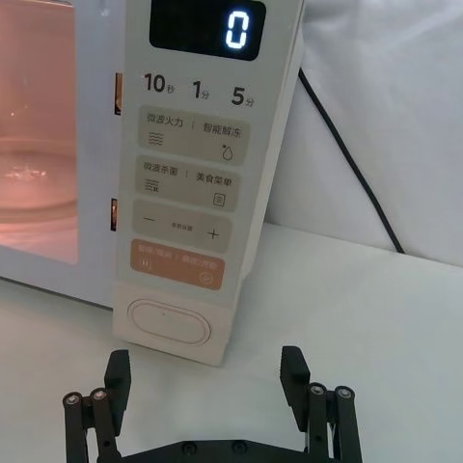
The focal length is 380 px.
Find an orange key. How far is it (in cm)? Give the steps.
Pixel: (177, 265)
Edges: (130, 253), (223, 276)
Span in the image = √((223 − 130)² + (276 − 253)²) = 96 px
True span ≈ 6.0 cm
Distance from the camera = focal length × true span ÷ span in the image = 380 × 6.0 ÷ 96 = 23.8 cm
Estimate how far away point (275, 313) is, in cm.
34.9
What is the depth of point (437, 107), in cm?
40.7
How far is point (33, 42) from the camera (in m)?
0.501
